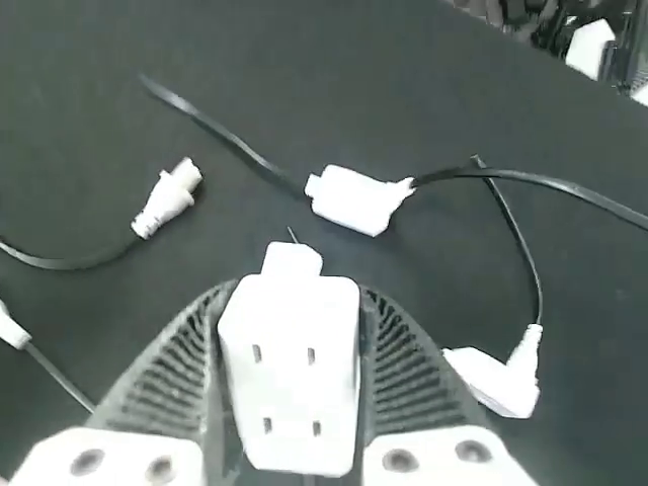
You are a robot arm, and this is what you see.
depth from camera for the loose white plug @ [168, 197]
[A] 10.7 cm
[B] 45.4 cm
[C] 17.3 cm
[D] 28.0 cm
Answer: [D]
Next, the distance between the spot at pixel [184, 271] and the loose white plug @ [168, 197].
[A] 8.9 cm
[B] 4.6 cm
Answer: [B]
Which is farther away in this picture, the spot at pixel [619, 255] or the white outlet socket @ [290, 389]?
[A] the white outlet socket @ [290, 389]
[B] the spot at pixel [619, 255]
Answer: [B]
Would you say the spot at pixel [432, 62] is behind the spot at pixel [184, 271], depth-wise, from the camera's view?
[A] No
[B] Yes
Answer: [B]
